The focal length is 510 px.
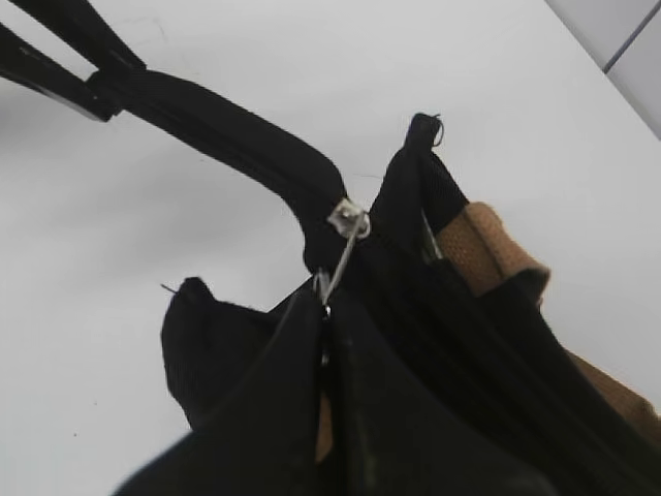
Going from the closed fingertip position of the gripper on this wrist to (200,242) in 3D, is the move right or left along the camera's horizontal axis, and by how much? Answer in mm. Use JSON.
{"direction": "left", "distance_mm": 91}

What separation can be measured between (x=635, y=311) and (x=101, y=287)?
362 mm

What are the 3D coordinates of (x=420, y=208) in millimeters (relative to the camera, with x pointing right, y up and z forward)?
(27, 7, 158)

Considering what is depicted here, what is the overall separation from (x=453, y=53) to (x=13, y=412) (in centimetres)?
41.7

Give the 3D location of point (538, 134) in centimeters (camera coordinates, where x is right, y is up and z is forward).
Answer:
(16.6, 7.6, 41.0)

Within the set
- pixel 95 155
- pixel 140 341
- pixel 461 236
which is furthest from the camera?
pixel 95 155

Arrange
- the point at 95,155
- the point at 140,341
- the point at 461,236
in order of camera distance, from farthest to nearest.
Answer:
the point at 95,155
the point at 140,341
the point at 461,236

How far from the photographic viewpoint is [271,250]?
1.164 ft

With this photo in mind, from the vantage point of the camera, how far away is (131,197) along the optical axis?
14.40 inches

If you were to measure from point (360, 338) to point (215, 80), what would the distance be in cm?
36.3

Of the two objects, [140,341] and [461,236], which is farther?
[140,341]

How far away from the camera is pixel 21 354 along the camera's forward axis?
317 mm

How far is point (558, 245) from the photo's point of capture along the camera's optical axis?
14.57 inches

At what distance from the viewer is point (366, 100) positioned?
414 millimetres

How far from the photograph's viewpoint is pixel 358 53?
0.43m

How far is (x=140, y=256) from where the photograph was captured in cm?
34.8

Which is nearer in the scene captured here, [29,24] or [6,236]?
[6,236]

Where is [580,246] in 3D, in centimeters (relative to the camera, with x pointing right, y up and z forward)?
(18.0, -1.3, 37.1)

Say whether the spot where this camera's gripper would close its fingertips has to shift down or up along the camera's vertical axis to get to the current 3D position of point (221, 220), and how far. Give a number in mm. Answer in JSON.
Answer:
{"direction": "up", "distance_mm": 32}

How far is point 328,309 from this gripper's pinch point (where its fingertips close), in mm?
15

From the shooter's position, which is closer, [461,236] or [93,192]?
[461,236]

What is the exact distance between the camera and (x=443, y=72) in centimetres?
43.1

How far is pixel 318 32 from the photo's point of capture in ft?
1.45

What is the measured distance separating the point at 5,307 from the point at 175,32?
25.2 centimetres

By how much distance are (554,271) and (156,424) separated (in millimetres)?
282

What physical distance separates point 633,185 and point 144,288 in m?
0.37

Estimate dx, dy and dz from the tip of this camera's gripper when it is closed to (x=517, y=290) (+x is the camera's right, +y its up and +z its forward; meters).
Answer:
(0.054, 0.008, 0.023)
